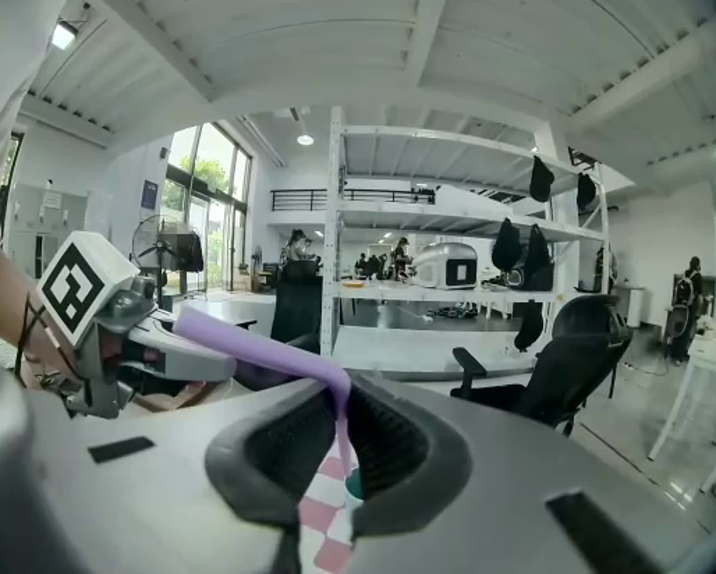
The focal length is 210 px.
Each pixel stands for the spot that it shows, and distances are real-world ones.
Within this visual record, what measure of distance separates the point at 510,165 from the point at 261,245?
632.1cm

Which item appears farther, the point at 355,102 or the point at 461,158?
the point at 355,102

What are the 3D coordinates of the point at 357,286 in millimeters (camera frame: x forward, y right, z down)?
(1016, -3, -3)

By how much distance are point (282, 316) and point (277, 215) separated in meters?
5.683

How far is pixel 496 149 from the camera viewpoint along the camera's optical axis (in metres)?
0.921

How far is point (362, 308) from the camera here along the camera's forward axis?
407.9cm

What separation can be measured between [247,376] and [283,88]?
228.3cm

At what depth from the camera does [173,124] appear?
4.534 feet

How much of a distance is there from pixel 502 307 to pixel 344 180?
3440 millimetres

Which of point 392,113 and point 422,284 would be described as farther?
point 392,113

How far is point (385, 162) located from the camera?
1.256 meters

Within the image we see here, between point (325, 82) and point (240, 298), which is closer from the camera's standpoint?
point (325, 82)

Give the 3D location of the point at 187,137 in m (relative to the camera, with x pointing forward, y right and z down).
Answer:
(2.870, -3.422, -3.018)

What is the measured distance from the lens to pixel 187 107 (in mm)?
1310

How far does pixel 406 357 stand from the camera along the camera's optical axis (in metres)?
1.094

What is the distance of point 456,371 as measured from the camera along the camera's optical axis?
1029 millimetres

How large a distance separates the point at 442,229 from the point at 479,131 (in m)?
5.729

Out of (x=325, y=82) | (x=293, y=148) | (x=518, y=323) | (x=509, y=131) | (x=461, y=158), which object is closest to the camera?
(x=461, y=158)

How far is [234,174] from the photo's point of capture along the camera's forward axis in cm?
472.9

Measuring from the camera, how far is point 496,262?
0.984m

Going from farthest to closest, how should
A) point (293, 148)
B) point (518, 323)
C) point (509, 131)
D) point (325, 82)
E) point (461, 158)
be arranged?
point (293, 148), point (509, 131), point (518, 323), point (325, 82), point (461, 158)

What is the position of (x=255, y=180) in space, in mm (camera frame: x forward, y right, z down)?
(5292, -2977, -3119)

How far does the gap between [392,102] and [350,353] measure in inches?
79.13
